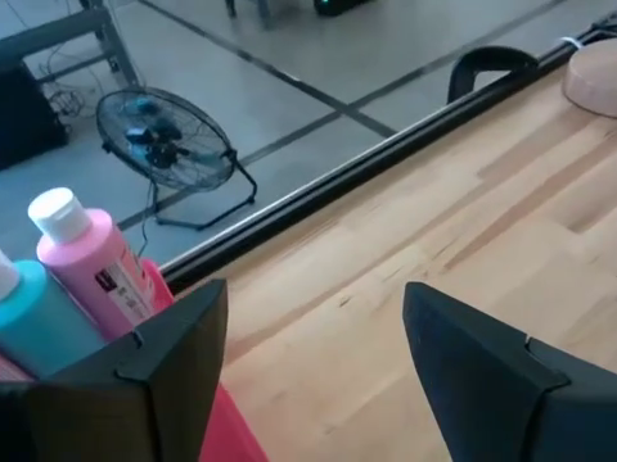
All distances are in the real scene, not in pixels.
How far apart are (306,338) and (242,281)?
3.46 inches

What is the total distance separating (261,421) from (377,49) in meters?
2.81

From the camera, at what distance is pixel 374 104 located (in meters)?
2.25

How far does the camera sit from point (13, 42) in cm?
226.6

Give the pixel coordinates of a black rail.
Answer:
(381, 153)

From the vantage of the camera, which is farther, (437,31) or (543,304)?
(437,31)

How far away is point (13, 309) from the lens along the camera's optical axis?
0.21 meters

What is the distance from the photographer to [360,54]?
2713mm

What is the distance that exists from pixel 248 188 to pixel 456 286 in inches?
62.64

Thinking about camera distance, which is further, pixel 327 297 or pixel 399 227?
pixel 399 227

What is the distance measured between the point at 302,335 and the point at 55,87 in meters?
3.08

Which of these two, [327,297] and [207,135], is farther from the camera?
[207,135]

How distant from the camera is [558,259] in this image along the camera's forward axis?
0.36m

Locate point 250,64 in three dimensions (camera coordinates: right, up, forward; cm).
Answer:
(-40.9, 115.2, 286.4)

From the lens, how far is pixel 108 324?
277 millimetres

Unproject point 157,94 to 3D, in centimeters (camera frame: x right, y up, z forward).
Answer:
(-52.8, 47.7, 141.8)

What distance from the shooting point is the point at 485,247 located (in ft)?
1.24

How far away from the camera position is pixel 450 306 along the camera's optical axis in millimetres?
91
